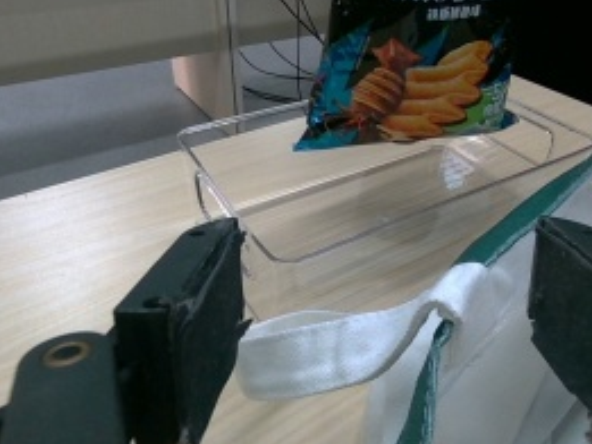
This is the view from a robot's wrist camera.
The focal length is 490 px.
Between the surface at [94, 107] and the tray at [255, 200], the one that lies farther from the camera is the surface at [94, 107].
The camera is separated from the surface at [375, 75] by 30 cm.
Comparing the surface at [218, 10] and the white bag strap at [334, 349], the more distant object is the surface at [218, 10].
The distance between the camera and the chips bag at [413, 46] comes out to 29 cm.
